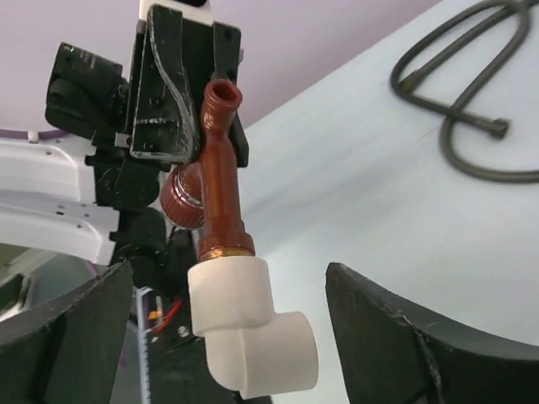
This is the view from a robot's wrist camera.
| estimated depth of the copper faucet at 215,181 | 18.8 cm |
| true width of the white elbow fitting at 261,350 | 4.9 cm |
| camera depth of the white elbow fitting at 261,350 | 15.2 cm |
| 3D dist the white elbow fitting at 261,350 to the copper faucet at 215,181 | 8.3 cm |
